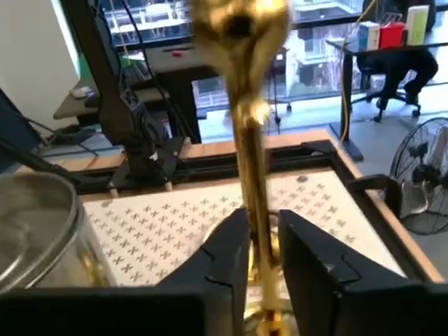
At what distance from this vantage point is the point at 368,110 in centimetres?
302.9

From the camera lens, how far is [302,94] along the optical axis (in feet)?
11.566

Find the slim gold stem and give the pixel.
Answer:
[252, 178]

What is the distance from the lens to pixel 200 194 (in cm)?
26.4

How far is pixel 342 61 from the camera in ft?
7.424

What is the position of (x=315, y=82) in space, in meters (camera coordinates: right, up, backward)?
(1.083, 1.012, -3.482)

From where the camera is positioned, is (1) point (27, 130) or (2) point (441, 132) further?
(1) point (27, 130)

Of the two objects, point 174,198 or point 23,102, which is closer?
point 174,198

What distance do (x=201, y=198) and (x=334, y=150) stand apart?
41.5cm

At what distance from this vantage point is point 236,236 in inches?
3.15

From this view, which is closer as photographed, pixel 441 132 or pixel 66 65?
pixel 441 132

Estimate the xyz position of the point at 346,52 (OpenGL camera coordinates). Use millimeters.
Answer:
(859, 811, -2070)

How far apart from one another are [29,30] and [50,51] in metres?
0.234

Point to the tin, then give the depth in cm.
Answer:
(4, 233), 9.2 cm

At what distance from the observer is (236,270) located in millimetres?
65

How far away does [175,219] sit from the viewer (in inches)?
9.27

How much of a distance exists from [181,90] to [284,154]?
20.15 inches

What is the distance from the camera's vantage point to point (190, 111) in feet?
3.420

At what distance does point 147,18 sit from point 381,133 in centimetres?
259.7
